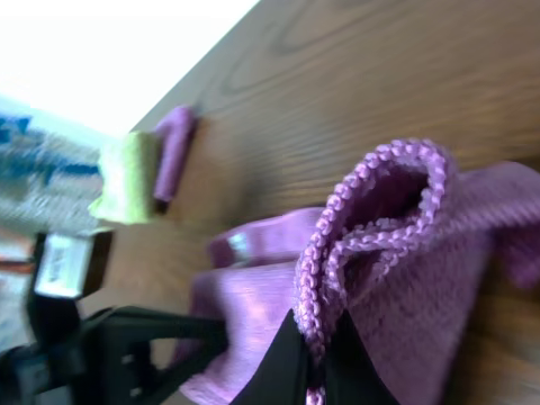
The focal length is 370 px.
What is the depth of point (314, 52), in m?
0.293
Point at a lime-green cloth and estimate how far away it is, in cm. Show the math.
Location: (124, 206)
Endpoints: (120, 221), (129, 134)
Size in pixels = √((129 - 120)² + (221 - 134)²) = 87 px
Physical size ≈ 11.2 cm
Depth = focal length · physical size / size in pixels = 370 · 11.2 / 87 = 47.6 cm
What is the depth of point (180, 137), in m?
0.461
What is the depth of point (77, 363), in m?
0.198
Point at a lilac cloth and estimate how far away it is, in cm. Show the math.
Location: (177, 125)
Endpoints: (155, 197), (181, 107)
Size in pixels = √((181 - 155)² + (197 - 107)²) = 94 px
Physical size ≈ 12.2 cm
Depth = focal length · physical size / size in pixels = 370 · 12.2 / 94 = 48.0 cm
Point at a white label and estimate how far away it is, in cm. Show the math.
Location: (66, 251)
Endpoints: (57, 296), (69, 237)
Size in pixels = √((69 - 57)² + (296 - 237)²) = 60 px
Physical size ≈ 3.6 cm
Depth = focal length · physical size / size in pixels = 370 · 3.6 / 60 = 22.2 cm
